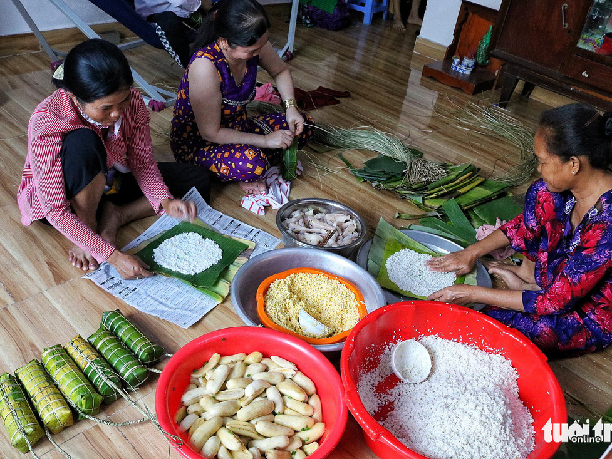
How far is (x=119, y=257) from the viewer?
6.09ft

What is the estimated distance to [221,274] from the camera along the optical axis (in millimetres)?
2005

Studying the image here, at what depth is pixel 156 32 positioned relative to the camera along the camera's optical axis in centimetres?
311

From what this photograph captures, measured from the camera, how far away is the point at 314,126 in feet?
9.06

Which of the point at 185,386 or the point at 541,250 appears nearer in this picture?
the point at 185,386

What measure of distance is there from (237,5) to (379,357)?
1.51 meters

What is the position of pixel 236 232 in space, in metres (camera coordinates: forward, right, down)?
(2.25, -0.31, 0.01)

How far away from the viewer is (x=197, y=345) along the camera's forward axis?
1.45 m

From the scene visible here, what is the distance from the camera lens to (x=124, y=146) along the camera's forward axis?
79.9 inches

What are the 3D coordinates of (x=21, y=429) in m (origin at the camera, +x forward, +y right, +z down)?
(1.33, -0.76, 0.53)

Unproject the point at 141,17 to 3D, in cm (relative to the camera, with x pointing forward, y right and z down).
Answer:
(303, -100, -129)

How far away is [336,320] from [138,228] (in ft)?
3.40

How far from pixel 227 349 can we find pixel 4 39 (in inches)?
130

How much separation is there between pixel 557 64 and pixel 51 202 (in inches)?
133

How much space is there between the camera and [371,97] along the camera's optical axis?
381 centimetres

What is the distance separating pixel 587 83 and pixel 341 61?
196cm

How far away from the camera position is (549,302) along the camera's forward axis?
5.38 feet

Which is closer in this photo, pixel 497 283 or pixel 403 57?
pixel 497 283

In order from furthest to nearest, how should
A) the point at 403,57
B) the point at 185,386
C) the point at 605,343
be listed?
the point at 403,57, the point at 605,343, the point at 185,386

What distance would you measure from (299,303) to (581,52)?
2896 mm

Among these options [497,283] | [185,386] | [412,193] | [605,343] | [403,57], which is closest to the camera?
[185,386]

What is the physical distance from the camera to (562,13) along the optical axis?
11.3 feet

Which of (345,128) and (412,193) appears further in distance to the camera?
(345,128)
